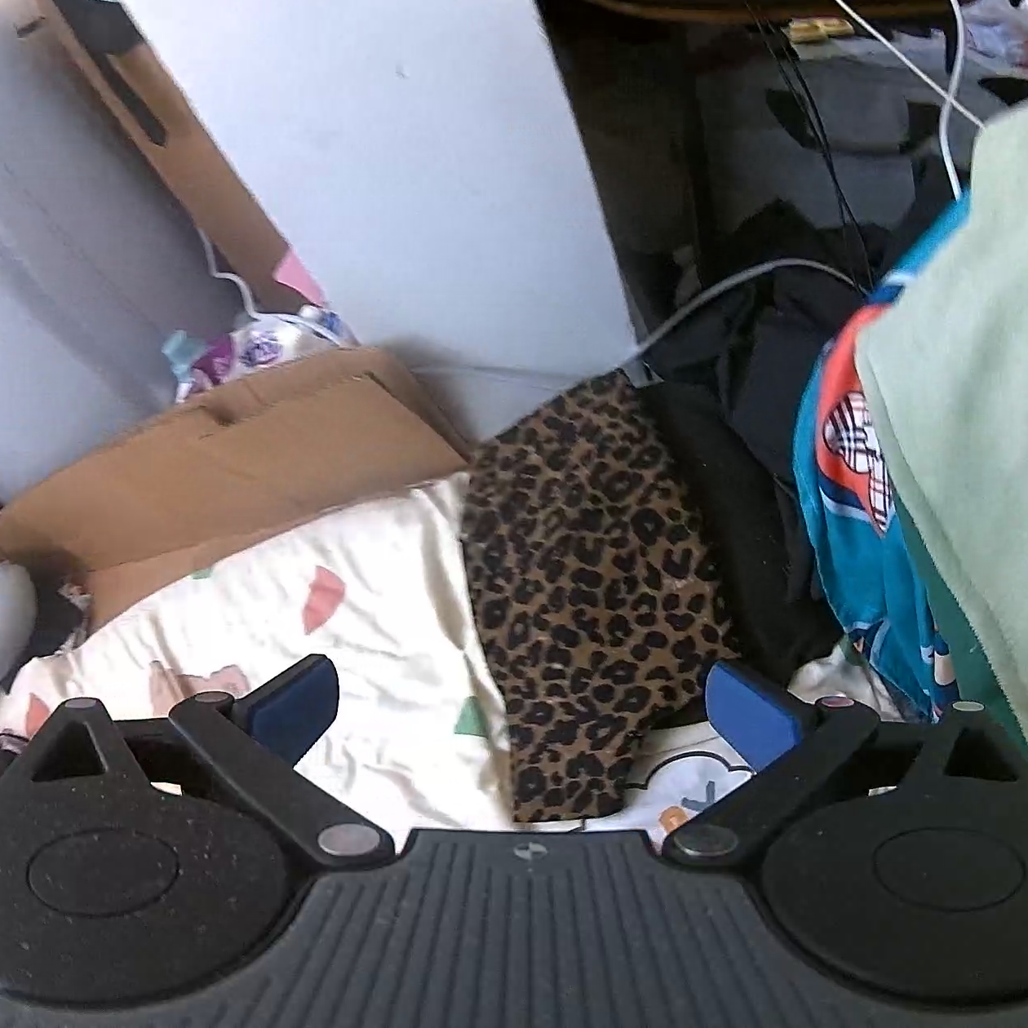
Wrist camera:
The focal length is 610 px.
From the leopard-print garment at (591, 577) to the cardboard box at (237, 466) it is 0.40 meters.
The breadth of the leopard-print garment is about 0.20 meters.
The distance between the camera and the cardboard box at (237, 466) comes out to 0.59 meters.
